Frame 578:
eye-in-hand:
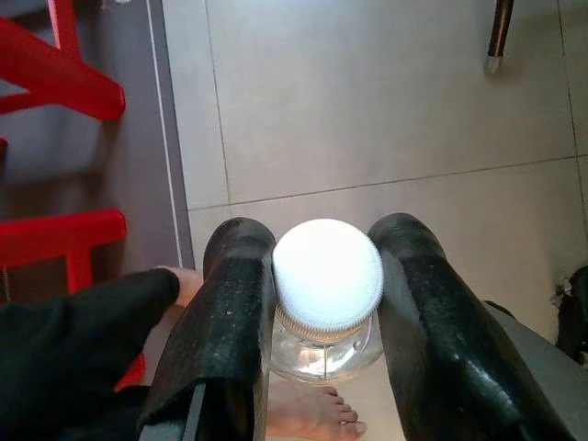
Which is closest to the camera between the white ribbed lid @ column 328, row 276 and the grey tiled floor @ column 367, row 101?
white ribbed lid

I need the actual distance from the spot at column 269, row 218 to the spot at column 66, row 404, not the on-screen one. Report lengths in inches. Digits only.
18.4

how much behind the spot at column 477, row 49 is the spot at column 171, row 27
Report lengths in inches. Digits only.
4.3

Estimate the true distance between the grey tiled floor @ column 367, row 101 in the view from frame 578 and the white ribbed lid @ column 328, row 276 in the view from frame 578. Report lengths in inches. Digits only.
25.3

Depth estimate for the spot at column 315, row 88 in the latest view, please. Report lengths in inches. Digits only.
27.3

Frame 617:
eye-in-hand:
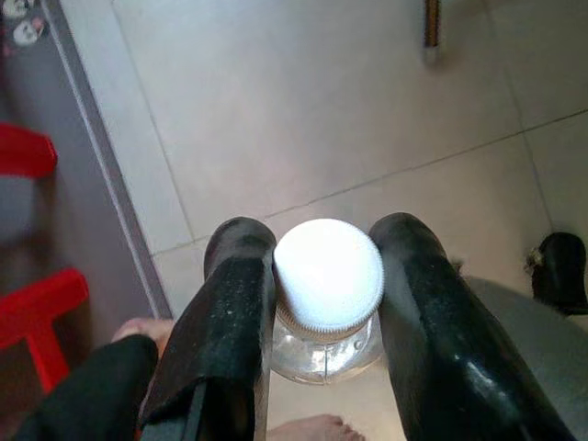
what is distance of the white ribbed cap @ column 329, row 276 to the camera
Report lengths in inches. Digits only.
3.2

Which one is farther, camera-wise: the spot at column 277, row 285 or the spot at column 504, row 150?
spot at column 504, row 150

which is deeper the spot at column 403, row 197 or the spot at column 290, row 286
spot at column 403, row 197

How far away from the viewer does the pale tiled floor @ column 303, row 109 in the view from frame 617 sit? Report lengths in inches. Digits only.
25.9

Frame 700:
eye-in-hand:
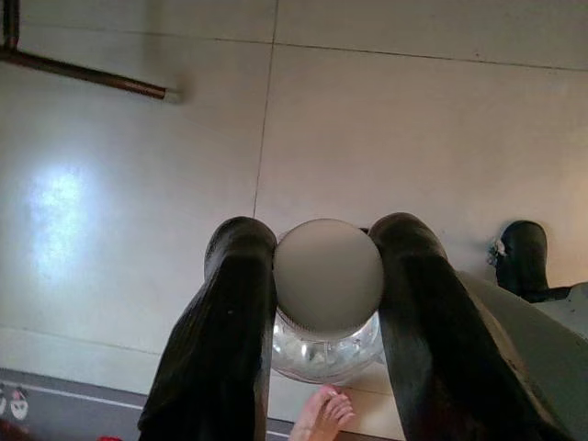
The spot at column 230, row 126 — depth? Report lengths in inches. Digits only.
26.9

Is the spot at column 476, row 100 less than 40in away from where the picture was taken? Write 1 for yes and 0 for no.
1

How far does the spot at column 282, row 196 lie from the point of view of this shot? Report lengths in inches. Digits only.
27.0

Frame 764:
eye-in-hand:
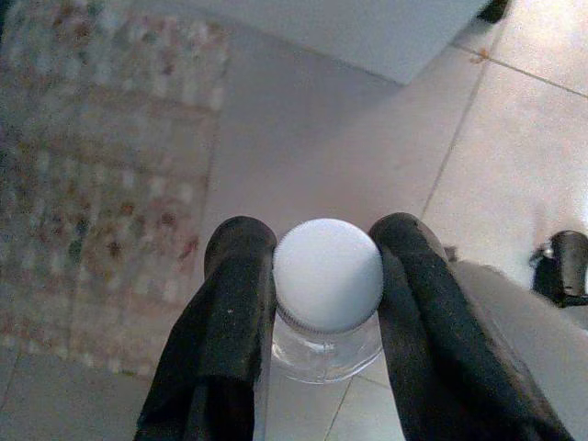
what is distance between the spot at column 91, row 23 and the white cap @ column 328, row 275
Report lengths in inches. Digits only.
28.9

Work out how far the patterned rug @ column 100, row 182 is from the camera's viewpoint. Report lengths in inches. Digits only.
25.9

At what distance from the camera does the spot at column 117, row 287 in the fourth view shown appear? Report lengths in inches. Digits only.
26.9

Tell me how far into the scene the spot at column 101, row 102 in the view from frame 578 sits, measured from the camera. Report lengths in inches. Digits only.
28.2

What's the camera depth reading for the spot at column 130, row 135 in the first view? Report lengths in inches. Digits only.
30.0

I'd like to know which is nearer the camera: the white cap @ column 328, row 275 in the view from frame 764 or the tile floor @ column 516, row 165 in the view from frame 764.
white cap

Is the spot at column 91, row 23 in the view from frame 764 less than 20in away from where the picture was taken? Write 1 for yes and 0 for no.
0

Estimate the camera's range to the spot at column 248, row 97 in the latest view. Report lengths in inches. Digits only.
25.1

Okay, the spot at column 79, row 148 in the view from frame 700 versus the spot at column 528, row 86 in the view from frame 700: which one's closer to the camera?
spot at column 528, row 86 in the view from frame 700

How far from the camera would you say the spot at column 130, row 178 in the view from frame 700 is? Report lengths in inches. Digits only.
28.6

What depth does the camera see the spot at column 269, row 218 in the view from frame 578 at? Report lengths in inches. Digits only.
27.9

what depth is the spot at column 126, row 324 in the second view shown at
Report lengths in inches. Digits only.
27.4

